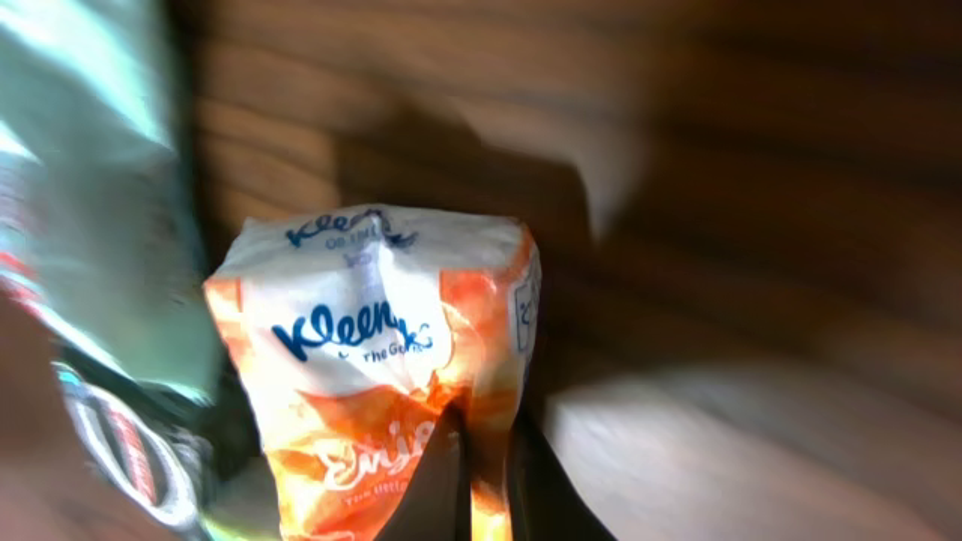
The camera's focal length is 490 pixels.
### If the right half of the photo were blacked out, could you still see the green packet at (172, 445)?
yes

### To centre the green packet at (172, 445) by extending the frame, which side should I extend, left or right?
left

